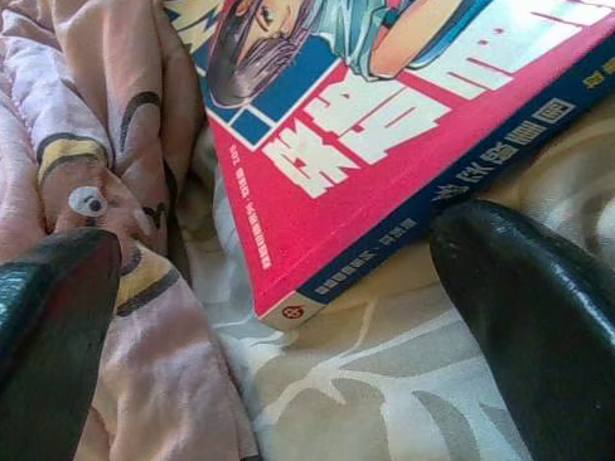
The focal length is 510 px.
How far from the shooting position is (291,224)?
158mm

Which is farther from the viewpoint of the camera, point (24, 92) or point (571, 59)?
point (24, 92)

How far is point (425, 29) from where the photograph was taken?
0.435 feet

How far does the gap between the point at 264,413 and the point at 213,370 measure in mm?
21

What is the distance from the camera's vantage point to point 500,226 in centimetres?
8.6

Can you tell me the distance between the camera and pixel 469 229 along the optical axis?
9.3 cm

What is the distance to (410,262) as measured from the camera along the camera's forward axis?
0.133 m

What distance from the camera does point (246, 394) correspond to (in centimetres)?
16.1

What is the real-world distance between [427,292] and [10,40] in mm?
318

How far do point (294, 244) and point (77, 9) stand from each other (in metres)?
0.223

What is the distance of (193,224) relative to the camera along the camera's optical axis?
26.3 centimetres

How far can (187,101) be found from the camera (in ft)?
0.855

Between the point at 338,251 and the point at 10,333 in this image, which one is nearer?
the point at 10,333

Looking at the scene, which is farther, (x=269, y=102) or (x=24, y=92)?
(x=24, y=92)

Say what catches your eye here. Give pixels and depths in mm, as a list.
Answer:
- comic book [415, 88]: 130 mm

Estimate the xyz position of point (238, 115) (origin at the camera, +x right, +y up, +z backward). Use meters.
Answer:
(-0.028, 0.047, -0.206)

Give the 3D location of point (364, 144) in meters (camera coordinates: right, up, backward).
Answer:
(0.016, 0.024, -0.141)

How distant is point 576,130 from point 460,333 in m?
0.050
